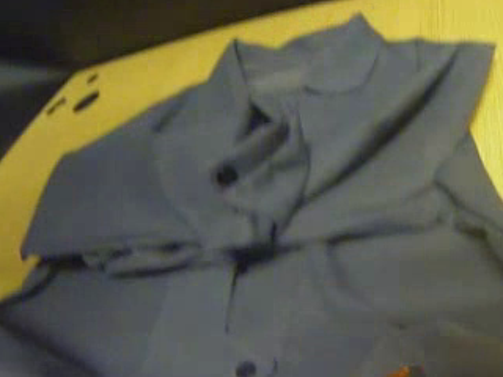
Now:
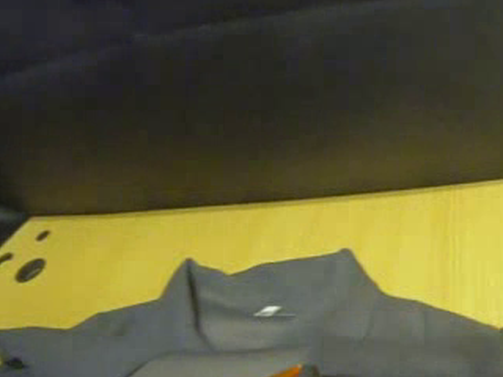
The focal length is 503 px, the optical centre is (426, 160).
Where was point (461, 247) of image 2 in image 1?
[441, 14]
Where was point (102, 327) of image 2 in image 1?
[166, 106]
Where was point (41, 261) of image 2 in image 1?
[95, 93]
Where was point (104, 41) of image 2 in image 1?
out of view
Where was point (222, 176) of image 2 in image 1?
out of view
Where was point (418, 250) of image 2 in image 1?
[410, 18]
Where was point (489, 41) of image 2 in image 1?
out of view
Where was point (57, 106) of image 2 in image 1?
out of view
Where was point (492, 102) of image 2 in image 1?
out of view
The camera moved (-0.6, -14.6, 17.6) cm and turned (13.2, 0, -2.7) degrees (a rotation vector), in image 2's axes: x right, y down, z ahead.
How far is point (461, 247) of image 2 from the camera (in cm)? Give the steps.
Same point in image 1: (441, 14)
Lens distortion: too large to triangulate
Depth by eye ≈ 43.4 cm
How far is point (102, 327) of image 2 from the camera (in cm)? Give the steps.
Same point in image 1: (166, 106)
Lens distortion: too large to triangulate
Depth by eye ≈ 39.8 cm
